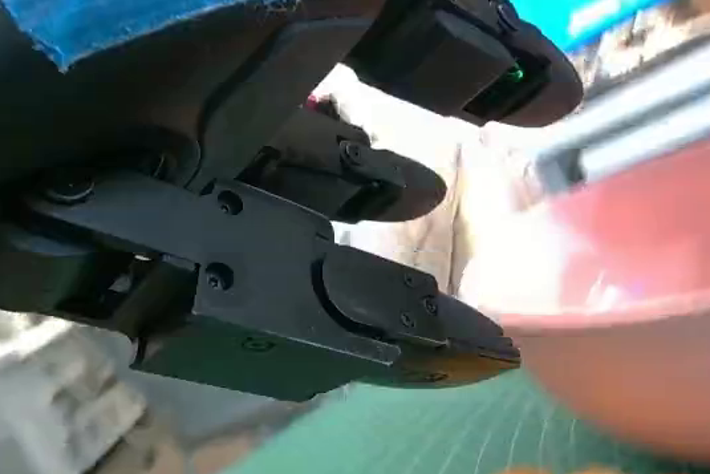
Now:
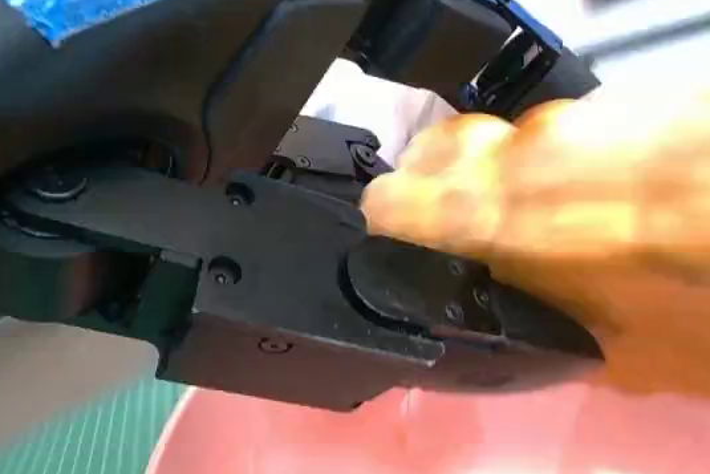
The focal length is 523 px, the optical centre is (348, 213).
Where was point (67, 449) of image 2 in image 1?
[288, 454]
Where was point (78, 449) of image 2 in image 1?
[301, 450]
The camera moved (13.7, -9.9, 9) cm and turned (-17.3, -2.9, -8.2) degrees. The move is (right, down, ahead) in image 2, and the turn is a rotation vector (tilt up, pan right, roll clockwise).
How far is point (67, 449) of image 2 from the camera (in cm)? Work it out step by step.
Match in image 1: (288, 454)
Lens distortion: small
Without the rotation = (288, 454) rotated by (17.3, 2.9, 8.2) degrees = (299, 273)
Shift in x = 299 - 67 = 232 px
Pixels from centre = 299 - 348 = -49 px
Depth = (focal length · move right - pixels from centre · move ahead) / shift = (523 · 13.7 - (-49) · 9) / 232 = (7165.1 - (-441)) / 232 = 7606.1 / 232 = 32.8 cm
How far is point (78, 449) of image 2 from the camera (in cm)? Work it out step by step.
Match in image 1: (301, 450)
Lens distortion: small
Without the rotation = (301, 450) rotated by (17.3, 2.9, 8.2) degrees = (311, 272)
Shift in x = 311 - 78 = 233 px
Pixels from centre = 311 - 348 = -37 px
Depth = (focal length · move right - pixels from centre · move ahead) / shift = (523 · 13.7 - (-37) · 9) / 233 = (7165.1 - (-333)) / 233 = 7498.1 / 233 = 32.2 cm
